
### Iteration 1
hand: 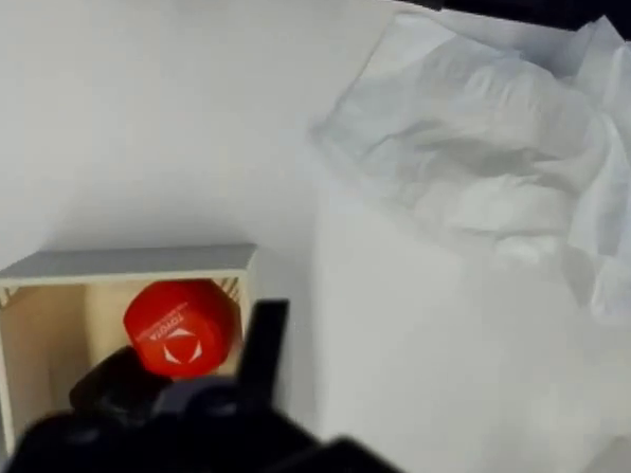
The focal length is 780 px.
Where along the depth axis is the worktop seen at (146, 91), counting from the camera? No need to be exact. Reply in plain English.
Maybe 439 mm.

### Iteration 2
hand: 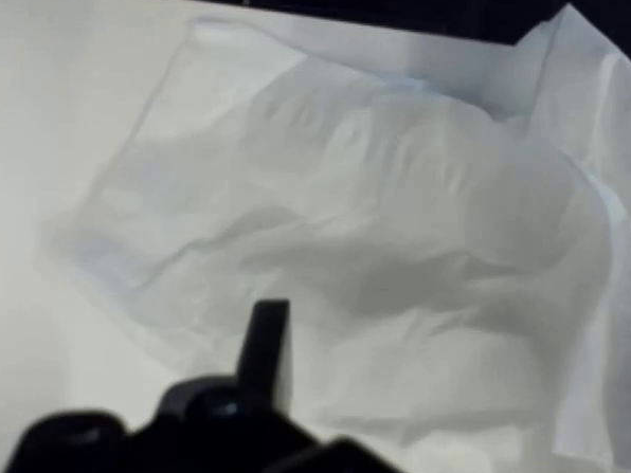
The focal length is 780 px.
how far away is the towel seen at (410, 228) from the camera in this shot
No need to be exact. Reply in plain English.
Roughly 229 mm.

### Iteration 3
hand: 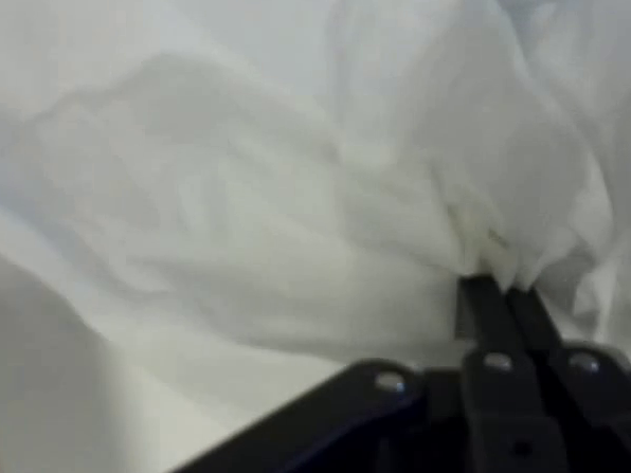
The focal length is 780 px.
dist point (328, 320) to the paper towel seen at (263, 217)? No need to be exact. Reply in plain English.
Straight line: 26 mm.

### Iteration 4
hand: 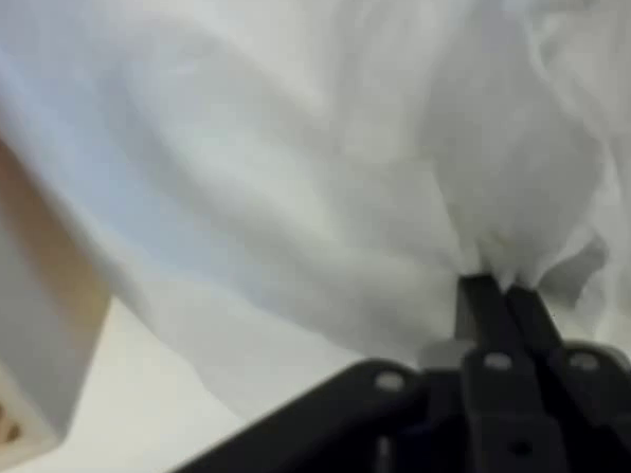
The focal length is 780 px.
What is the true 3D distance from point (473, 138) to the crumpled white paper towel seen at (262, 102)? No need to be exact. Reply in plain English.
About 43 mm apart.
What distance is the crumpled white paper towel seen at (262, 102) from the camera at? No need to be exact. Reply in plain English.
154 mm.
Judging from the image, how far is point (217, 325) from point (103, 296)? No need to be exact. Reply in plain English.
About 24 mm, straight-line.

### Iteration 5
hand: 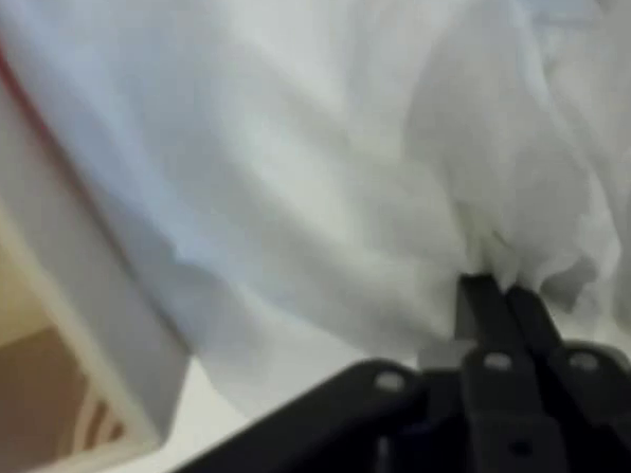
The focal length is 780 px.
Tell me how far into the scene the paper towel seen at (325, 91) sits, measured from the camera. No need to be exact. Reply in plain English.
About 152 mm from the camera.
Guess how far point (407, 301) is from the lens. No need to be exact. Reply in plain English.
Looks like 161 mm.
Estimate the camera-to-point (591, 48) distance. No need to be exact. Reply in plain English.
About 154 mm.
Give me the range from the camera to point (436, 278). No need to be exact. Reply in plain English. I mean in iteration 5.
Estimated at 161 mm.
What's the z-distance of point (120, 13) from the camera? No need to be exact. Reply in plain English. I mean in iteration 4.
It's roughly 147 mm from the lens.
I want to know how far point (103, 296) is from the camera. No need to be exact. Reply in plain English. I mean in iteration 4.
The camera is 163 mm from point (103, 296).
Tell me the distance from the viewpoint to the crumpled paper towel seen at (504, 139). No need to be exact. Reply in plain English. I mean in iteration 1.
It's 422 mm away.
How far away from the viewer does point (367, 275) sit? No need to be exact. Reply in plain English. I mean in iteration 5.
That's 160 mm.
